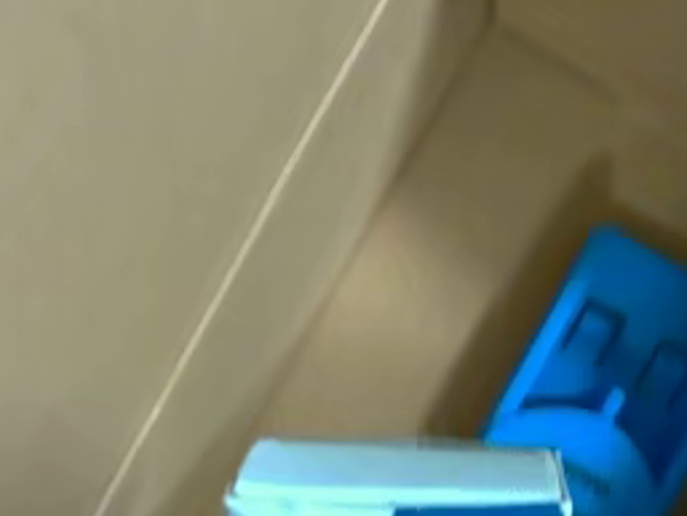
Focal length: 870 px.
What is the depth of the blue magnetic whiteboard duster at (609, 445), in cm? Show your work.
Physical size ≈ 5.1 cm
Opposite edges: (510, 389), (679, 485)
Size in the image = sqrt((679 - 510)^2 + (485 - 389)^2) = 194 px
Depth = focal length * physical size / size in the image = 870 * 5.1 / 194 = 22.9 cm
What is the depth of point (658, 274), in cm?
22.8
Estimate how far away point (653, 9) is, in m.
0.171
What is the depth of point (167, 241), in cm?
15.6
